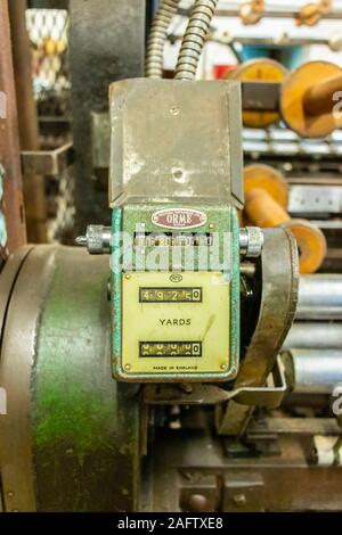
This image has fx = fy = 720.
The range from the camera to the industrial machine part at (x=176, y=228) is 60.4 cm.
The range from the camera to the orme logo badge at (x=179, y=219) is 60.4 cm.
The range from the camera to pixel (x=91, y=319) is 66.8 cm.
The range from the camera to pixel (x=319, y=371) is 74.4 cm.
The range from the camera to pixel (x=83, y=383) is 65.5 cm.
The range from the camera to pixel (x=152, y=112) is 63.7 cm.
